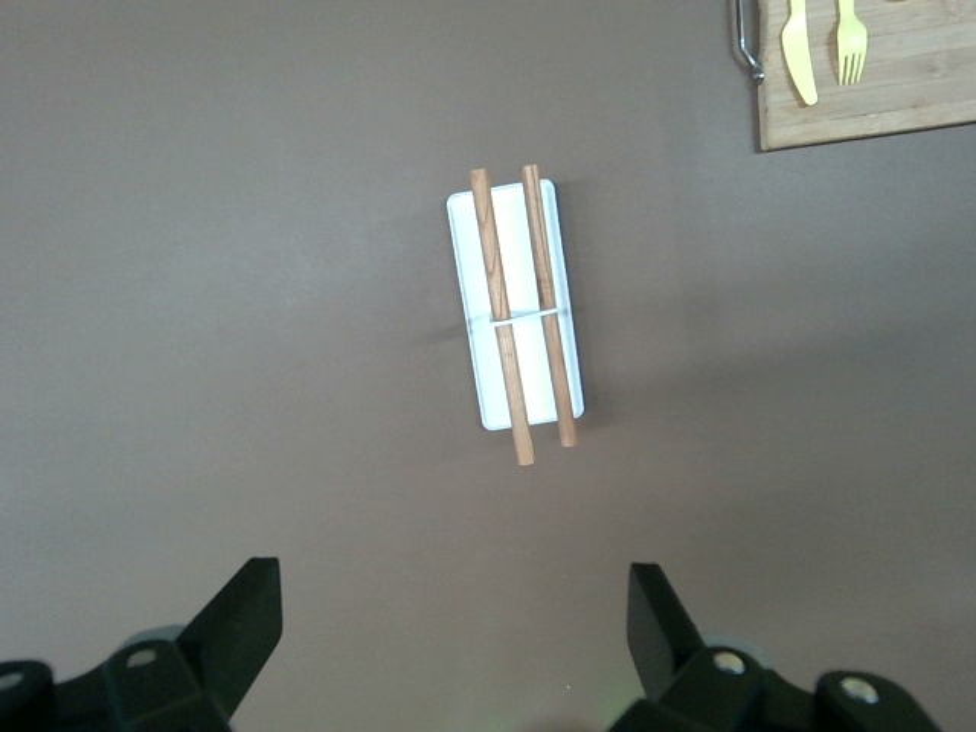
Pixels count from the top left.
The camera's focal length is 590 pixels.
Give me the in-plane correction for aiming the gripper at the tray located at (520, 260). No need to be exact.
The offset is 4 cm to the right and 13 cm up.
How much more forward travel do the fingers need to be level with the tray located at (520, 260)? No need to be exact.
Roughly 42 cm.
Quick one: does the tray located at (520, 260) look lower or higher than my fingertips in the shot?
In the shot, the tray located at (520, 260) appears higher than the fingertips.
